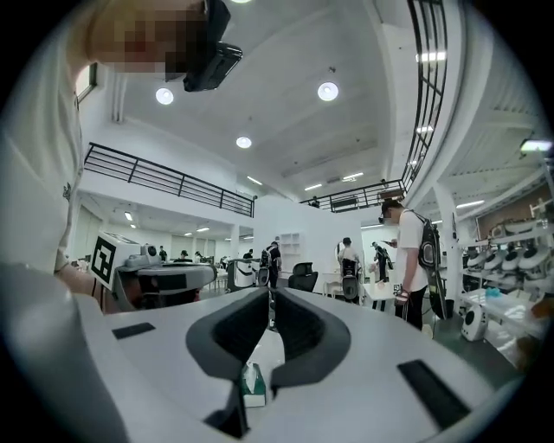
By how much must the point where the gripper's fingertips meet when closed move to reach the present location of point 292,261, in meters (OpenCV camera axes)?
(0.557, 1.170, 3.894)

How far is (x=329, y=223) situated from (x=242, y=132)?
189.21 inches

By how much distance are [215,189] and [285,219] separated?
9.750 ft

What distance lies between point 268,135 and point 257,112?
1139 mm

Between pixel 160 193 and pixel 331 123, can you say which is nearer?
pixel 160 193

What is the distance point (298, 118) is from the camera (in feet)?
13.352

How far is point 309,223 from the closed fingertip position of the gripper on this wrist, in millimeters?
4003

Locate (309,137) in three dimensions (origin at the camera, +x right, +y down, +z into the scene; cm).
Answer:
(149.6, -371.3, 492.5)

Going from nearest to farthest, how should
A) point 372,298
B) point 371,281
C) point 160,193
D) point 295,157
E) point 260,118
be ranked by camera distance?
point 372,298
point 371,281
point 160,193
point 260,118
point 295,157

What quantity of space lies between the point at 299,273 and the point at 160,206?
3.837 metres

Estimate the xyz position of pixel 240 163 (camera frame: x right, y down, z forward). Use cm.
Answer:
(-168.1, -292.9, 590.7)

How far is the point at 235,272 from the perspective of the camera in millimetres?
3811

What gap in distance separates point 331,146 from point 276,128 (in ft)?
8.882

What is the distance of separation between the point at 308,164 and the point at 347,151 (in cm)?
211.6

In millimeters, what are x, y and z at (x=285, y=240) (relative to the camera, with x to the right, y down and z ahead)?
(348, 595, 4284)

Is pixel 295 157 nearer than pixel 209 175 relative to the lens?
No

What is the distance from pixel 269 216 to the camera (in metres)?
4.995

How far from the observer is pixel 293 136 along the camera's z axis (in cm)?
493.7

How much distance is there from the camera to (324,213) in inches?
148.66

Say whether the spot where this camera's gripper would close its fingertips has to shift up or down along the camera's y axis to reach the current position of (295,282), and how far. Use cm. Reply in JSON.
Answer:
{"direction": "down", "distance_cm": 71.8}

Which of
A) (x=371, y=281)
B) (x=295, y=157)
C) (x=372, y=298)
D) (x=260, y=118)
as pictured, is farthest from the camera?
(x=295, y=157)

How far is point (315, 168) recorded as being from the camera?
6.768 meters

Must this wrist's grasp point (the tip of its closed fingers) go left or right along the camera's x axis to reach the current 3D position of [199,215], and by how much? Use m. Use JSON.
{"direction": "left", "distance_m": 2.368}

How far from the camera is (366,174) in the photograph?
6.753 m

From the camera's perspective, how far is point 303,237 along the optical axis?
3990 mm

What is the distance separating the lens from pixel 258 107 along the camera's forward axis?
3637mm

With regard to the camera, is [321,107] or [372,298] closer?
[372,298]
